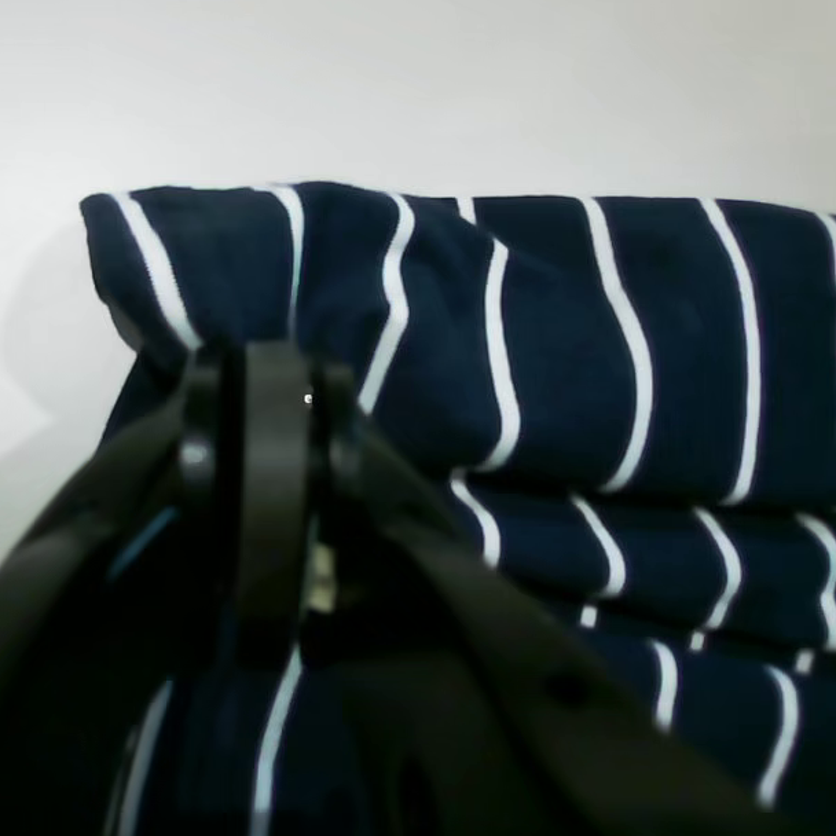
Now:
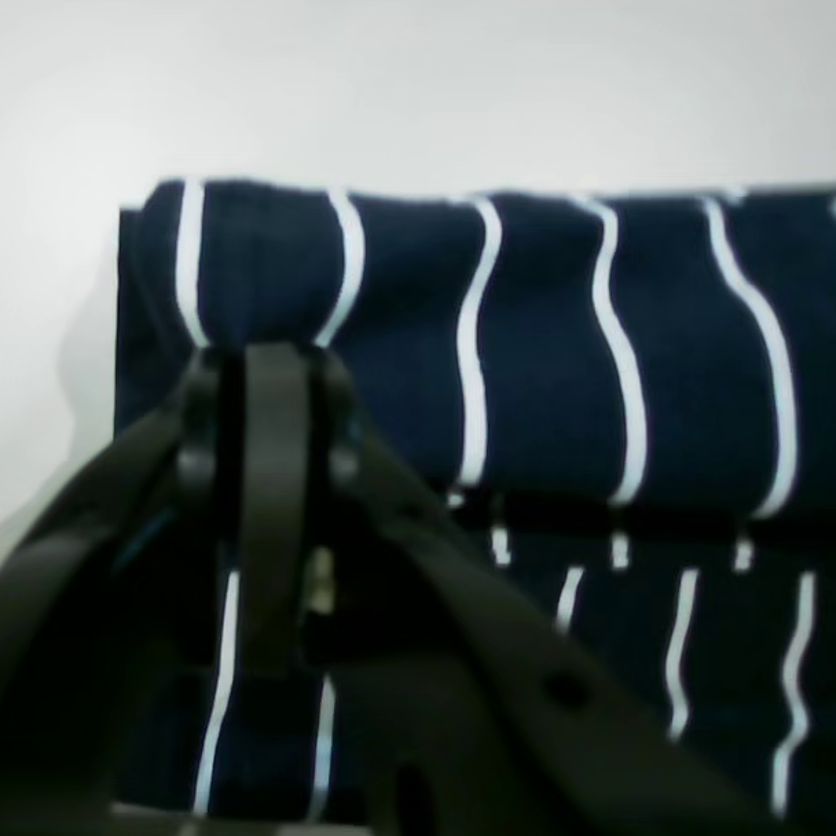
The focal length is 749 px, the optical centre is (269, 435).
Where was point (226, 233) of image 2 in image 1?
moved
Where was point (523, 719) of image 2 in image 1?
on the gripper
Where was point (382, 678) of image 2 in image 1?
on the gripper
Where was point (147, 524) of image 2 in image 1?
on the gripper
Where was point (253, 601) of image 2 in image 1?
on the gripper
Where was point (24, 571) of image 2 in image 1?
on the gripper
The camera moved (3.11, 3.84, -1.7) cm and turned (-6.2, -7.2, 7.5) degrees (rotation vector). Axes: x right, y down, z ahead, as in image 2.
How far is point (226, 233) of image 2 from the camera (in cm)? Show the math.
In image 1: it moved, so can't triangulate
Depth by eye ~ 14.6 cm
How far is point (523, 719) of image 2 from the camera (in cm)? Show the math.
In image 1: it moves with the camera, so can't triangulate
Depth by eye ~ 5.9 cm
